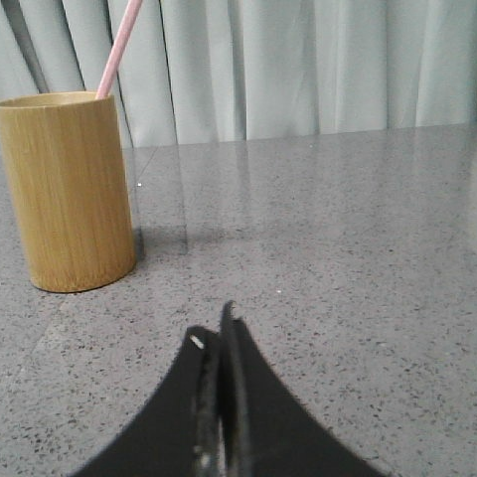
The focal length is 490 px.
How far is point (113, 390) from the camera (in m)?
0.251
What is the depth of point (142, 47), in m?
0.713
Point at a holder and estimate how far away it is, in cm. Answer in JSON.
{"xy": [70, 190], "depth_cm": 32.2}
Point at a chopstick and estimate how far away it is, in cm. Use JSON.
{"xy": [120, 47], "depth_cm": 32.2}
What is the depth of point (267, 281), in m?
0.341
